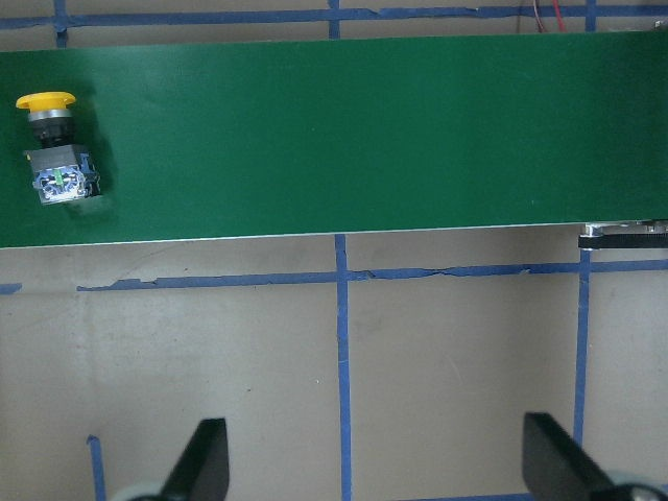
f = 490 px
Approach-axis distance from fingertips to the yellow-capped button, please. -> For the fingertips to be even with the yellow-capped button, the arm must advance 214mm.
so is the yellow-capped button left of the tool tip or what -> Yep.
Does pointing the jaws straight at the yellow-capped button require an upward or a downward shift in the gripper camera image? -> In this camera frame, the fingers aim at the yellow-capped button once they move up.
